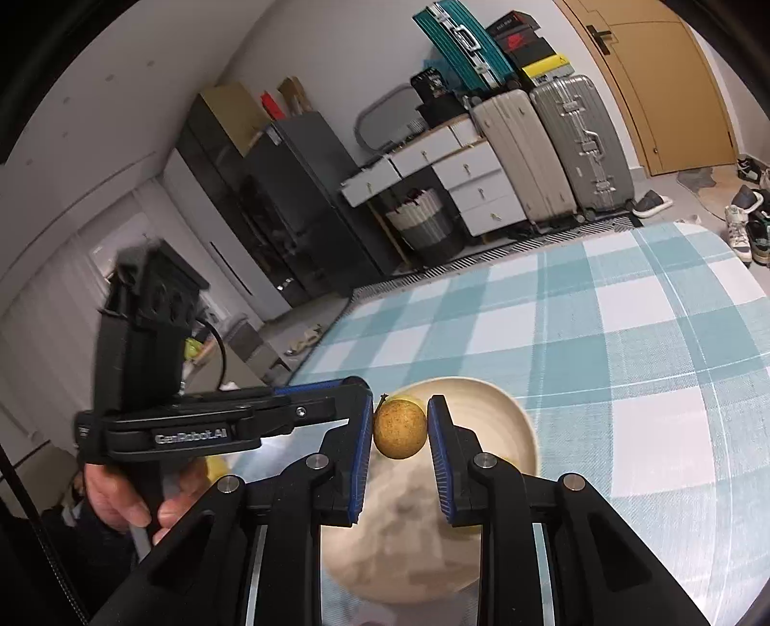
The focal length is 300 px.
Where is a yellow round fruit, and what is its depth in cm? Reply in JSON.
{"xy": [399, 420], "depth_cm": 11.3}
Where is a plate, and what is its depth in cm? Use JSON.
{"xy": [402, 553], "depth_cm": 17.8}
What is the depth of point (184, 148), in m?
2.073
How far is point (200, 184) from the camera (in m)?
2.414
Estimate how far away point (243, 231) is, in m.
2.786
